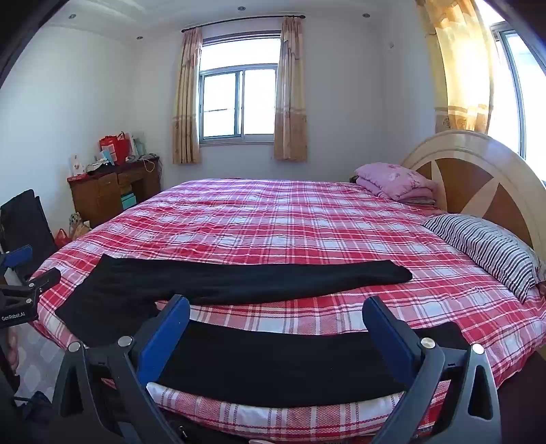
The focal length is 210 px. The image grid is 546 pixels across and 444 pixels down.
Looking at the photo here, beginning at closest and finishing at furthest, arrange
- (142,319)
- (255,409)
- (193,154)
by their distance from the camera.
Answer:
(255,409)
(142,319)
(193,154)

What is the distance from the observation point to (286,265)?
0.535 meters

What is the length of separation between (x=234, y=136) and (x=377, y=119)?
5.789 ft

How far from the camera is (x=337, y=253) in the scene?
0.598 metres

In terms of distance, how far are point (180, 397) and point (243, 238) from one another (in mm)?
511

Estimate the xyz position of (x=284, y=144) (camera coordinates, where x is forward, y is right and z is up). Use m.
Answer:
(2.150, 0.104, 0.987)

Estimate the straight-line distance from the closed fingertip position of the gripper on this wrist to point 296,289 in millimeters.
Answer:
316

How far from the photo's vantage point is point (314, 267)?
530 millimetres

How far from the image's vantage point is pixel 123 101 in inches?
75.08

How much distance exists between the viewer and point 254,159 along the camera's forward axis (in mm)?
2384

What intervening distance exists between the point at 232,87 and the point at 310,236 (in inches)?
94.69

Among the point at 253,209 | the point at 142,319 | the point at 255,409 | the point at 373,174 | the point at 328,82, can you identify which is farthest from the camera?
the point at 328,82

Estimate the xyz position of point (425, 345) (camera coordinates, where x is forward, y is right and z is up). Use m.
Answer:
(0.060, 0.062, -0.045)

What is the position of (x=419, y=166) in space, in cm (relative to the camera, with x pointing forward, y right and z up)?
(132.2, 115.4, 54.6)

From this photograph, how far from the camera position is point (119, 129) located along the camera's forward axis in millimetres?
2023

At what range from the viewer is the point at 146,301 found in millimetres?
373

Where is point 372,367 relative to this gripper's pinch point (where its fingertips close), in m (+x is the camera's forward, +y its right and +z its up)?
(0.106, 0.141, -0.155)

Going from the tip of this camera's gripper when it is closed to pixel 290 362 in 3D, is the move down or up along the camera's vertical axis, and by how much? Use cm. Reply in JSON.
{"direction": "down", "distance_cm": 15.5}

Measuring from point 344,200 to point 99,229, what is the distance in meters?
1.237

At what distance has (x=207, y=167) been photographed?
2.463 meters

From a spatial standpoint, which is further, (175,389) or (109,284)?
(109,284)

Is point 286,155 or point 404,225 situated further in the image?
point 286,155

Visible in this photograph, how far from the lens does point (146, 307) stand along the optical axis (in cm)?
36.0

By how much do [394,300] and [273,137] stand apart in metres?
2.326

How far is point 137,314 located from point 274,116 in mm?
2322

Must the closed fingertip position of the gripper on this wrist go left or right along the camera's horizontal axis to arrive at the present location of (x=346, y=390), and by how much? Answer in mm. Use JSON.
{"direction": "right", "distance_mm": 94}

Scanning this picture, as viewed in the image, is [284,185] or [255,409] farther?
[284,185]
